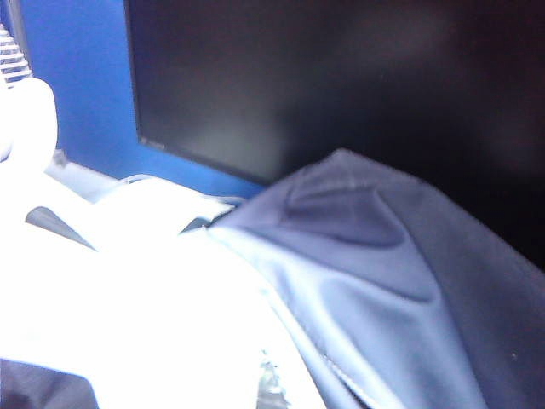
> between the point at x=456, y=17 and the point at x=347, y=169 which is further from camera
The point at x=347, y=169
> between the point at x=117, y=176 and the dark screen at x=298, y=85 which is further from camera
The point at x=117, y=176
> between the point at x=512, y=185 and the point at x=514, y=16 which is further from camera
The point at x=512, y=185
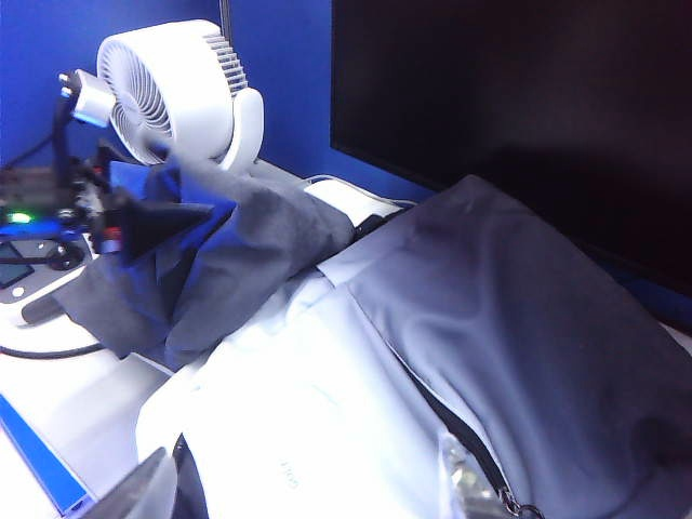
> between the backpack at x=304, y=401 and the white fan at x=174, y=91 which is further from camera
The white fan
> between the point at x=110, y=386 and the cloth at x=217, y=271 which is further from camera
The point at x=110, y=386
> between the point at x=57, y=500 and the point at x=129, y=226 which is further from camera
The point at x=57, y=500
